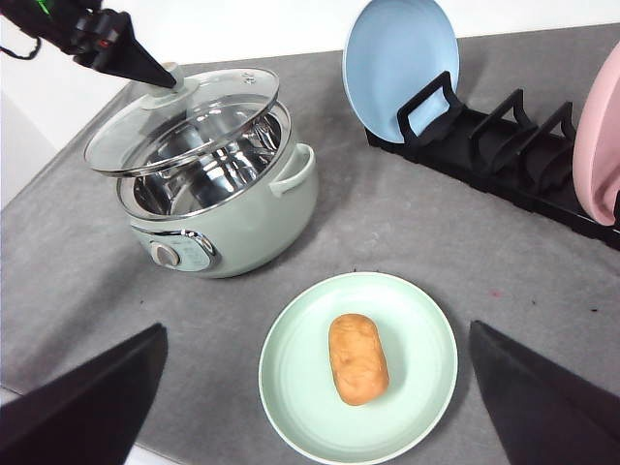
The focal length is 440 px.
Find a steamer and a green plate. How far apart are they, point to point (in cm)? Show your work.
Steamer: at (229, 207), depth ≈ 48.1 cm
Green plate: at (411, 309), depth ≈ 47.1 cm
Gap across the image ≈ 22.6 cm
Depth gap = 48.1 - 47.1 = 1.0 cm
Straight-line distance = √(gap across the image² + depth gap²) = √(22.6² + 1.0²) = 22.6 cm
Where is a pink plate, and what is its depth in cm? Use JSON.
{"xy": [598, 137], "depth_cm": 35.9}
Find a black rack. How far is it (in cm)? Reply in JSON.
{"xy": [505, 159], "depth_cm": 55.2}
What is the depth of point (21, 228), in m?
0.811
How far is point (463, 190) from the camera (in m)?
0.570
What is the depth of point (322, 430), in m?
0.419
